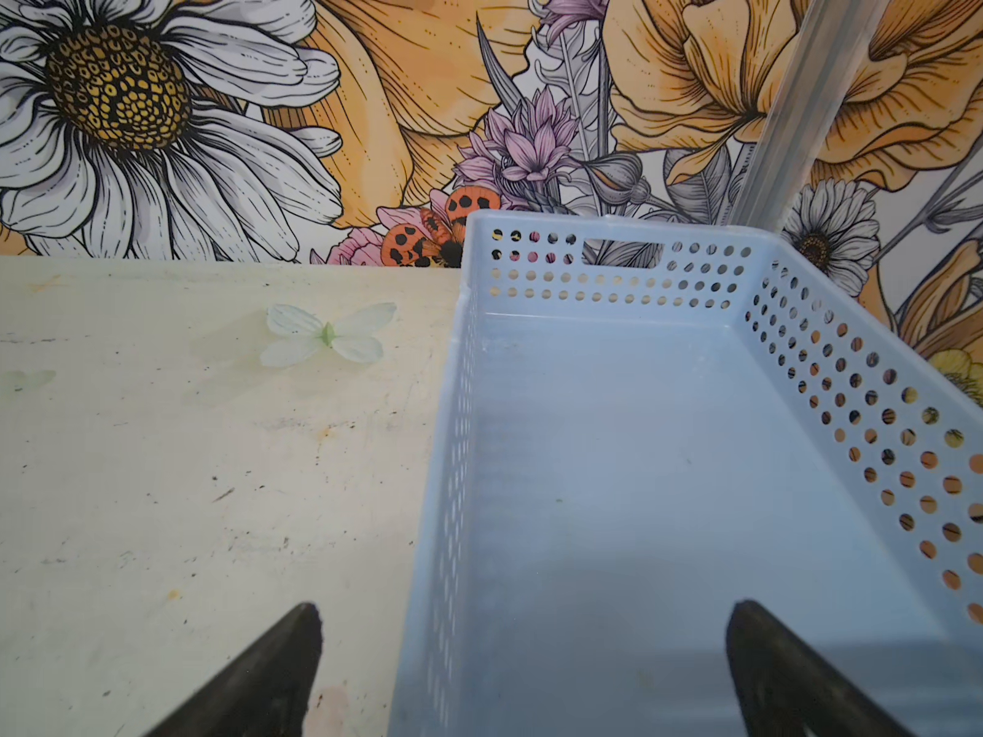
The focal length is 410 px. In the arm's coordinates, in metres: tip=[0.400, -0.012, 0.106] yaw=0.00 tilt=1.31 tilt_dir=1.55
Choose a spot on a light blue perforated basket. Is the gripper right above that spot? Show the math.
Light blue perforated basket: at (617, 268)
Spot straight below the gripper: (504, 734)
Gap right in the image ≈ 0.087 m
Gap up in the image ≈ 0.287 m
Image right, in the arm's axes = (cos(yaw), sin(yaw)) = (cos(0.00), sin(0.00)) = (1.000, 0.000)
Image up, in the arm's axes = (-sin(yaw), cos(yaw)) = (0.000, 1.000)
Move = gap right × image right + gap up × image up = 0.087 × (1.000, 0.000) + 0.287 × (0.000, 1.000) = (0.087, 0.287) m
New position = tip + move = (0.400, -0.012) + (0.087, 0.287) = (0.487, 0.275) m
Distance to move = √(0.087² + 0.287²) = 0.300 m
Lined up (within 0.02 m)? 0.300 ≥ 0.02, so no
